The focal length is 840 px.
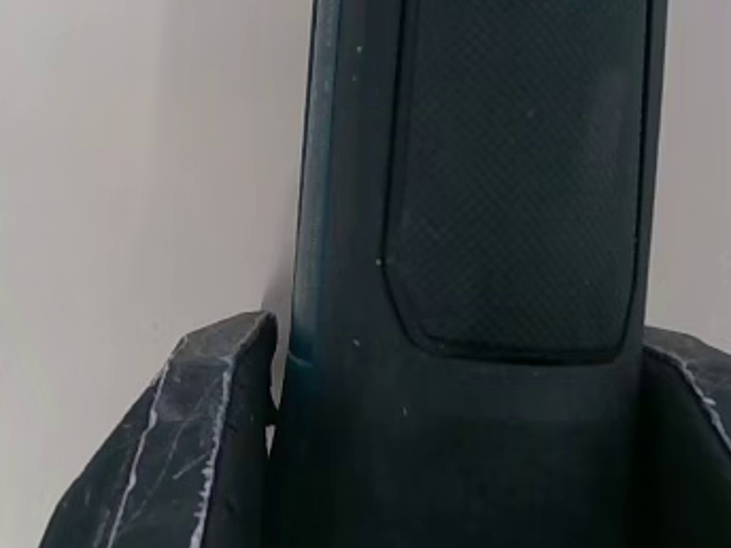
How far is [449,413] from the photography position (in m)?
0.076

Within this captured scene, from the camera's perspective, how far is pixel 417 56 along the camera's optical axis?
0.073 m

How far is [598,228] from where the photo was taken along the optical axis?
7.5cm

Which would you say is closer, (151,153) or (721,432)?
(721,432)

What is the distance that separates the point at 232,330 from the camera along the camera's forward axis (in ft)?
0.291

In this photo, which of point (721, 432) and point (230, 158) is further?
point (230, 158)

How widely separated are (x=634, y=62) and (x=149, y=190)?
55 mm

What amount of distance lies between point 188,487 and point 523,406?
0.100 feet

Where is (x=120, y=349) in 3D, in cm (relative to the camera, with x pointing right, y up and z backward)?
(-2.8, -0.9, -9.8)

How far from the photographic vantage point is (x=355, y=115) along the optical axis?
0.075 meters

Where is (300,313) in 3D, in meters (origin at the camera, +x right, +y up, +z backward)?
(-0.006, -0.004, -0.081)

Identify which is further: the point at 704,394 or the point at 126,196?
the point at 126,196

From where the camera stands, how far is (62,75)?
0.098 m

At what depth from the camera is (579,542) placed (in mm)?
78

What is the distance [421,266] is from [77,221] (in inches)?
1.79

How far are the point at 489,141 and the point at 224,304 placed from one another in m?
0.039

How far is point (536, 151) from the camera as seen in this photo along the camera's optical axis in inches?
2.89

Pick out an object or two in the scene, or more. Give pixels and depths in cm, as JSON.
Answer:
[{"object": "black barrel", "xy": [515, 124], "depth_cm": 7.3}]
